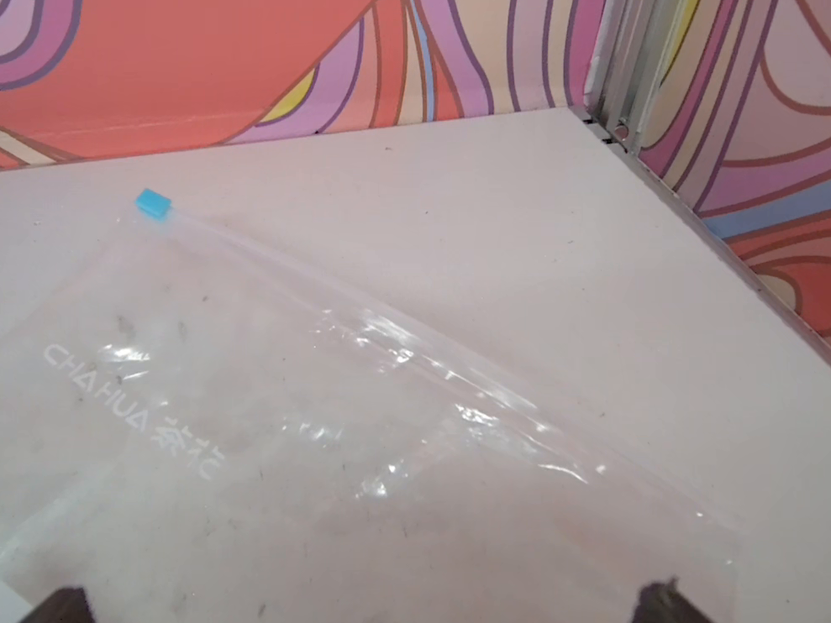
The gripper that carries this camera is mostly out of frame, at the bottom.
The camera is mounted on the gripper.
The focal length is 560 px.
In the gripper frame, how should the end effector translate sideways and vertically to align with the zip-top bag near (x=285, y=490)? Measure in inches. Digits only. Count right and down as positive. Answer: (-1.0, 2.5)
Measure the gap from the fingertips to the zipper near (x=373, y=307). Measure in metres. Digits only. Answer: 0.183
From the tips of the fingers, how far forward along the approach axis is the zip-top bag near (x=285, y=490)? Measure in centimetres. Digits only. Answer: 9.2
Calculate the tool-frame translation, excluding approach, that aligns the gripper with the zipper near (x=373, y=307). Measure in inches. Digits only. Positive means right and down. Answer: (0.3, 1.6)
